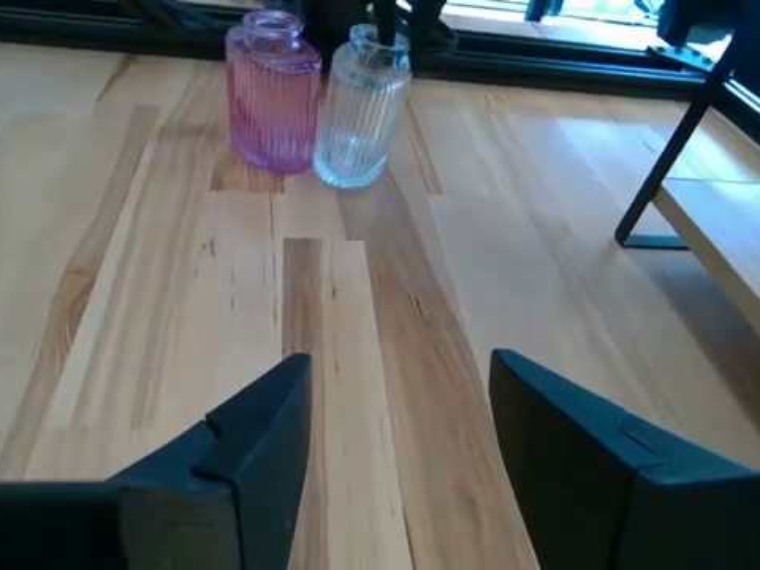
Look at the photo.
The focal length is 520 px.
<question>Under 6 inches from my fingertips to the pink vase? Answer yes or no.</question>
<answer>no</answer>
